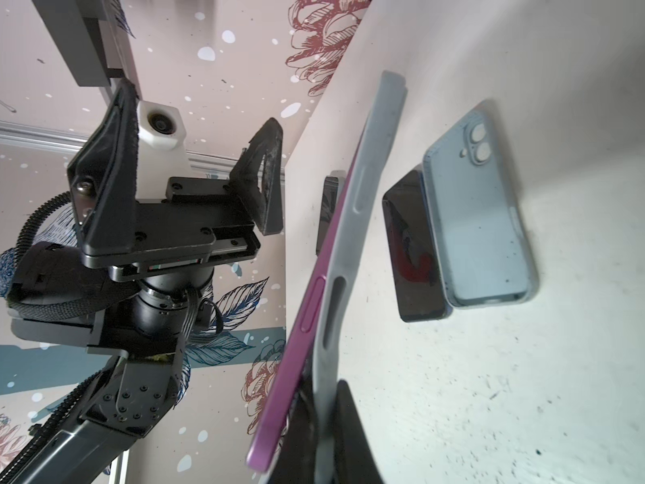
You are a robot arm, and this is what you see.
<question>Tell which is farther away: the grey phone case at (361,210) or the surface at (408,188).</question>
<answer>surface at (408,188)</answer>
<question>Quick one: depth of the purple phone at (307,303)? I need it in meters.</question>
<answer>0.090</answer>
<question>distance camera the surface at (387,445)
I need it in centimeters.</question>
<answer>32.6</answer>
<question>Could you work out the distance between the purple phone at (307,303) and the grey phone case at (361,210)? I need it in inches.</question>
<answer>1.3</answer>
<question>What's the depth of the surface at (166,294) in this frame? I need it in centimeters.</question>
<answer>20.9</answer>
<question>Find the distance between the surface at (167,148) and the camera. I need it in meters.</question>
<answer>0.232</answer>
